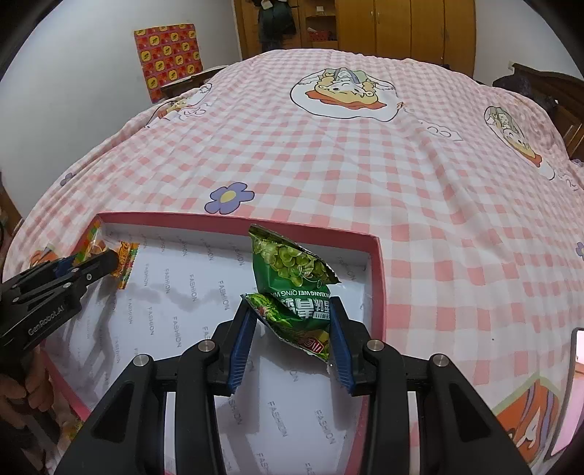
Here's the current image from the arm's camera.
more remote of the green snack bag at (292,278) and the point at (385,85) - The point at (385,85).
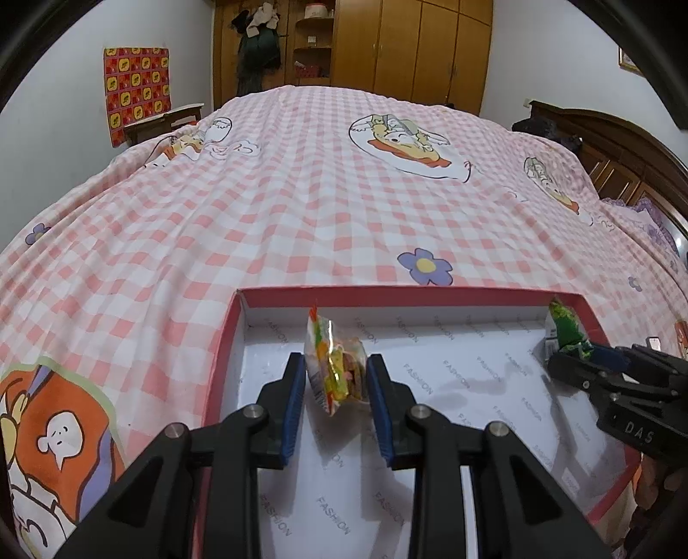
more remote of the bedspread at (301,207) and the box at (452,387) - The bedspread.
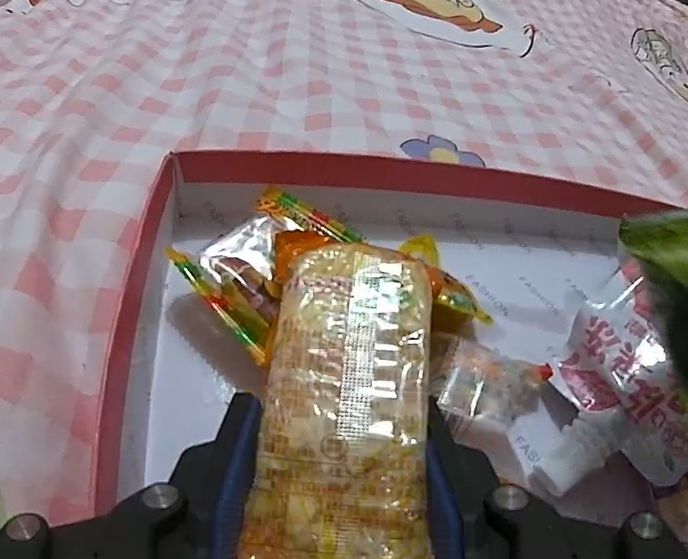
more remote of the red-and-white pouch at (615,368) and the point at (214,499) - The red-and-white pouch at (615,368).
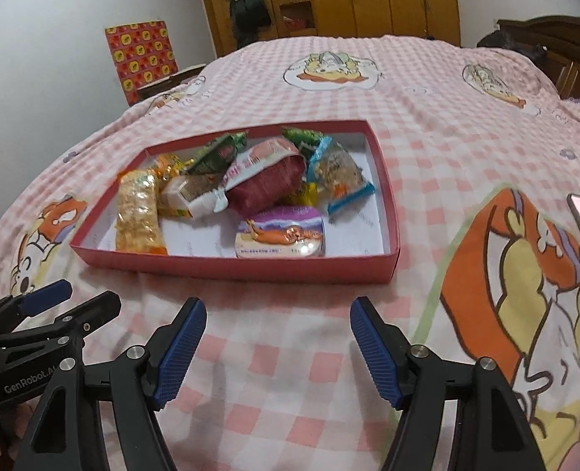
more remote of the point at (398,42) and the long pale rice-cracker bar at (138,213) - The point at (398,42).
